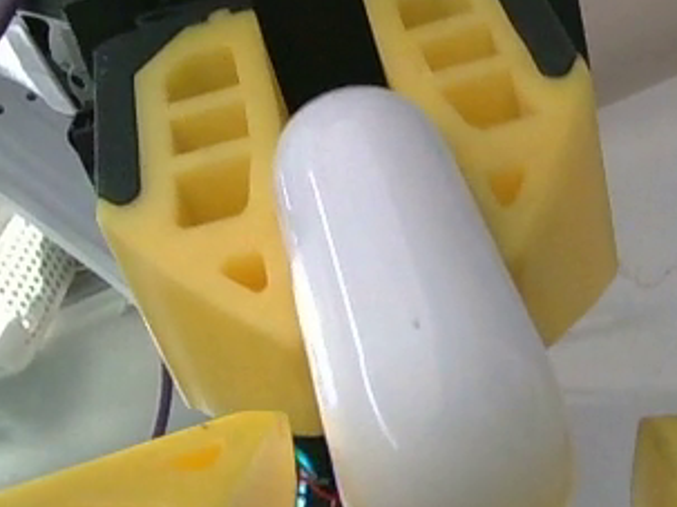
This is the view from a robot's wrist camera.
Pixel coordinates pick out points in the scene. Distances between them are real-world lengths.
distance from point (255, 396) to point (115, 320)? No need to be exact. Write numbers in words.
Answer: seven hundred sixty-six millimetres
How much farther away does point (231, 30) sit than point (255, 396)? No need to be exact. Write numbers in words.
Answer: twenty-nine millimetres
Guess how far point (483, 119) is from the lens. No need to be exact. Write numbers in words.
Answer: one hundred seventeen millimetres
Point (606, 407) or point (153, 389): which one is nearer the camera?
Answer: point (606, 407)
